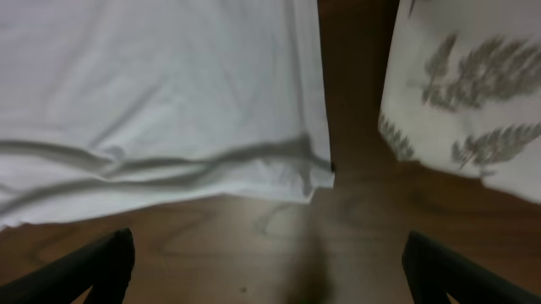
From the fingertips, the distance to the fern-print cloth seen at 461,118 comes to 18.7 cm.
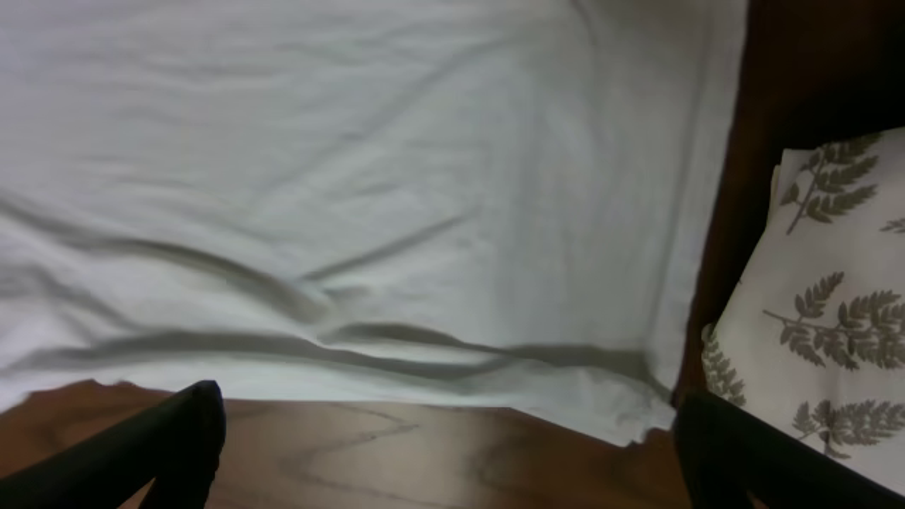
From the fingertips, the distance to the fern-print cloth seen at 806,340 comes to 25.2 cm.
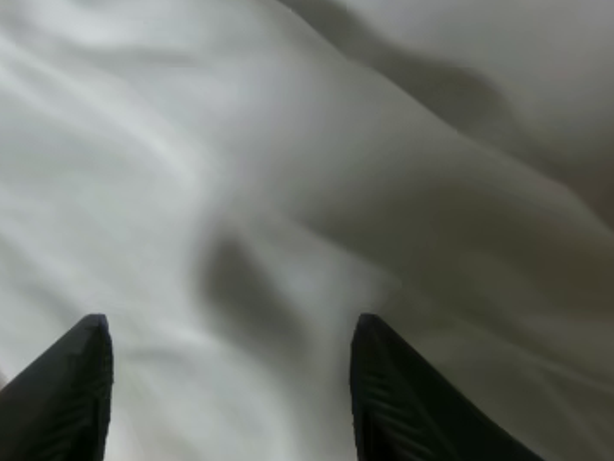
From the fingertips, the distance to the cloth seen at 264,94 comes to 5.6 cm.
